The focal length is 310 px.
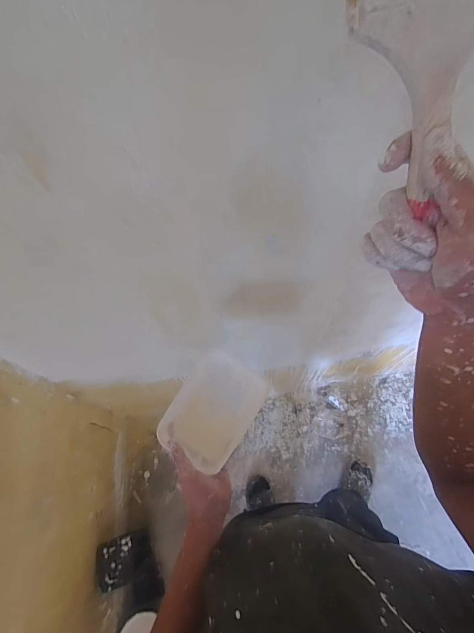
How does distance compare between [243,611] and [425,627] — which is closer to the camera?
[425,627]

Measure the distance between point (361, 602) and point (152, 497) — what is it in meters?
1.255

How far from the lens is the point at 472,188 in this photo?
6.90 inches

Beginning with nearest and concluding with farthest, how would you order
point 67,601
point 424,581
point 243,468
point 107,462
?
1. point 424,581
2. point 67,601
3. point 107,462
4. point 243,468

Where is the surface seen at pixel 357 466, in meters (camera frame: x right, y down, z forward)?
(0.487, 0.606, 1.237)

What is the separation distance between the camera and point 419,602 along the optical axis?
19.4 cm

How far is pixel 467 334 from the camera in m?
0.229

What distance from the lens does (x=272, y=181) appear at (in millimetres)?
622

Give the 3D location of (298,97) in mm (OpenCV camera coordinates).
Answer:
(113, -403, 565)

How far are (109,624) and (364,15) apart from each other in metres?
1.420

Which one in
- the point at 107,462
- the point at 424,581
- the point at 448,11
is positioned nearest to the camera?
the point at 448,11

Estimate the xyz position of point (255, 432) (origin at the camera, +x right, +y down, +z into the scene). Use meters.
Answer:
(0.082, 0.510, 1.341)

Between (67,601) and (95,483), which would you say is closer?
(67,601)

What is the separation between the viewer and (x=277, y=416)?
4.478 feet

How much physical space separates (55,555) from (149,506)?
0.502 metres

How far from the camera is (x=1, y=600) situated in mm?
589

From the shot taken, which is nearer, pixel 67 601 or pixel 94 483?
pixel 67 601

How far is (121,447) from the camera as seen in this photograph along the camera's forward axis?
1236 millimetres

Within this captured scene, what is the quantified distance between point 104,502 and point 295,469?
734 mm

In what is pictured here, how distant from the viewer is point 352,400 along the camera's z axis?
1.385 m

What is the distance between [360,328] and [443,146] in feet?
2.773

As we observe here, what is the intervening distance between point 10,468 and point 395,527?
52.31 inches

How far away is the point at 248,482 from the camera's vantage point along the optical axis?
1238mm
